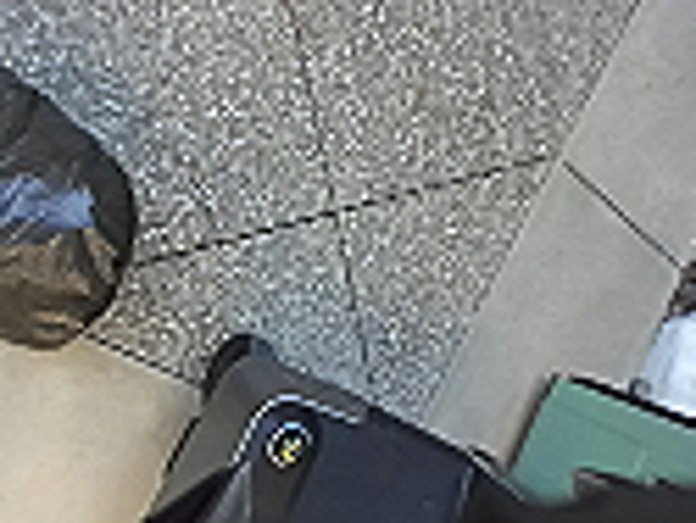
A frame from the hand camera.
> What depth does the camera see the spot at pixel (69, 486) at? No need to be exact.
Approximately 78 cm
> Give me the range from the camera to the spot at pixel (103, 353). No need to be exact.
Approximately 78 cm
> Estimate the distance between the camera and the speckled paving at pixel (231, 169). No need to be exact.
Approximately 85 cm
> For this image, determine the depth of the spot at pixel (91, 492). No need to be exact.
Approximately 79 cm
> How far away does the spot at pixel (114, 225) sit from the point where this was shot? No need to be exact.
Approximately 60 cm
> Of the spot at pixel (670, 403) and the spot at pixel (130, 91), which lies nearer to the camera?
The spot at pixel (130, 91)
